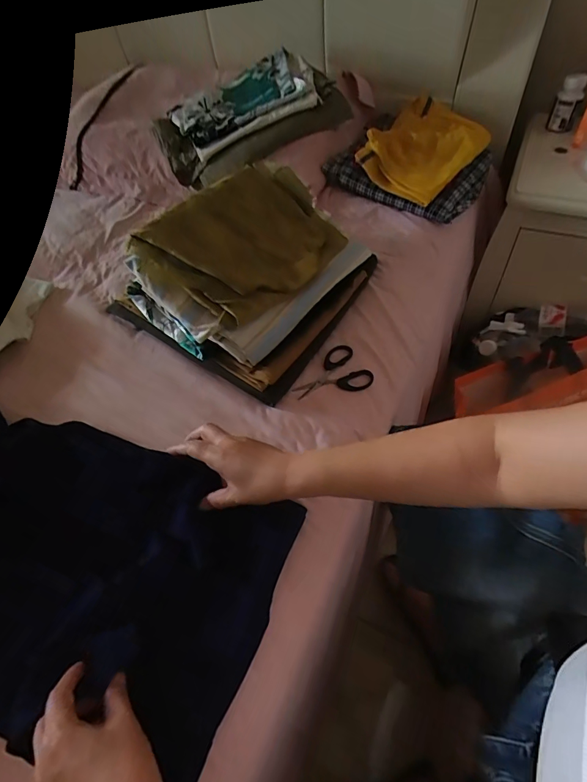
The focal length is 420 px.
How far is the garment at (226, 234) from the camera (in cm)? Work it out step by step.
Edge pixels: (174, 283), (300, 181)
Physical size ≈ 20.6 cm
Size in pixels = √((300 - 174)² + (283 - 181)²) = 162 px
Depth = focal length × physical size / size in pixels = 420 × 20.6 / 162 = 53.4 cm
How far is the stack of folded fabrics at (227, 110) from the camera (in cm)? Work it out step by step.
Edge pixels: (165, 156), (331, 80)
Physical size ≈ 31.8 cm
Size in pixels = √((331 - 165)² + (156 - 80)²) = 183 px
Depth = focal length × physical size / size in pixels = 420 × 31.8 / 183 = 73.0 cm
